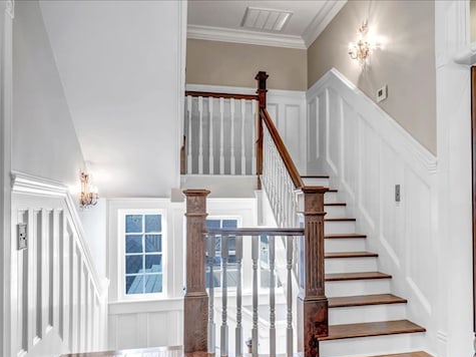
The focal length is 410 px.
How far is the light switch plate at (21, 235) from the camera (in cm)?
212.1
